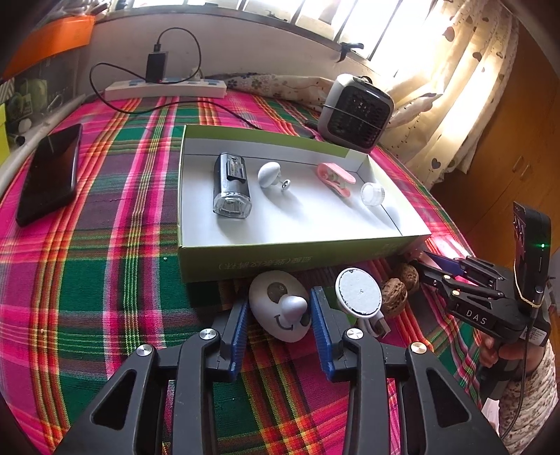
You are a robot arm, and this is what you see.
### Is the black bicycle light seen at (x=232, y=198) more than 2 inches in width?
No

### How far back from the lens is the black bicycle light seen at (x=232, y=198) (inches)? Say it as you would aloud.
Six inches

